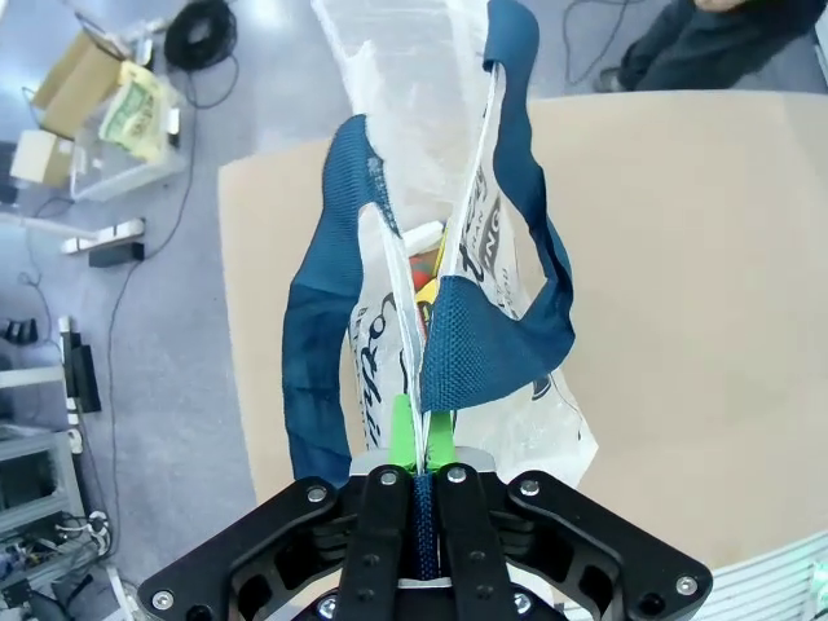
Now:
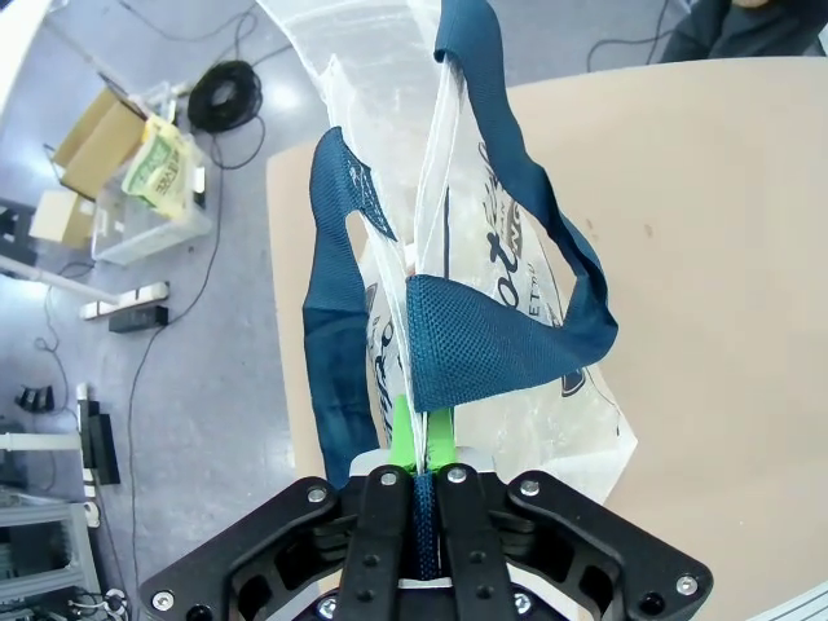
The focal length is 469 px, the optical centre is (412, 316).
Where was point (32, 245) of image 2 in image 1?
[13, 182]
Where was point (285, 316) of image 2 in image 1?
[233, 310]
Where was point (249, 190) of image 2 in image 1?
[221, 130]
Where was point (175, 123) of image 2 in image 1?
[151, 63]
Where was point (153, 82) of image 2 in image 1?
[129, 19]
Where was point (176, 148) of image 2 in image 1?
[151, 93]
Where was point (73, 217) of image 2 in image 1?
[52, 158]
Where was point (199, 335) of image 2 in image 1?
[174, 271]
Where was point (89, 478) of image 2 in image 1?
[73, 406]
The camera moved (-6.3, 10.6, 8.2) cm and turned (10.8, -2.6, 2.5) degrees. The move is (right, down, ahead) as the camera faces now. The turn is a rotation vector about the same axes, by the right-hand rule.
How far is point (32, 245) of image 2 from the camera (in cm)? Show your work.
In image 1: (13, 182)
Lens distortion: too large to triangulate
Depth by eye ≈ 192.5 cm
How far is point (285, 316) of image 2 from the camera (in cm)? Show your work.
In image 1: (233, 310)
Lens distortion: too large to triangulate
Depth by eye ≈ 46.4 cm
